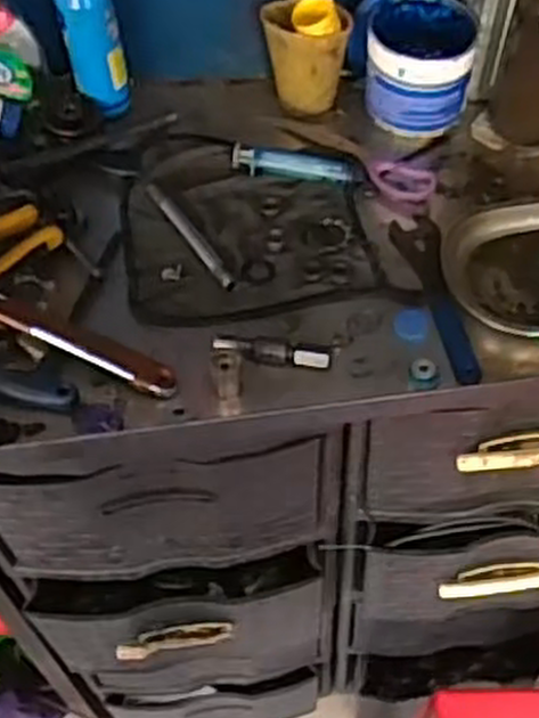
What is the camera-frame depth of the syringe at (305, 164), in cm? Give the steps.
Opposite edges: (231, 158), (362, 173)
Real size parallel to the image plane ≈ 12.3 cm
Size in pixels = √((362 − 231)² + (173 − 158)²) = 132 px
Focal length ≈ 910 px
Depth = focal length × real size ÷ size in pixels = 910 × 12.3 ÷ 132 = 84.8 cm
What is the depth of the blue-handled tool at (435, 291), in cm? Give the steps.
Opposite edges: (398, 222), (473, 385)
Real size parallel to the image plane ≈ 15.7 cm
Size in pixels = √((473 − 398)² + (385 − 222)²) = 179 px
Depth = focal length × real size ÷ size in pixels = 910 × 15.7 ÷ 179 = 79.8 cm
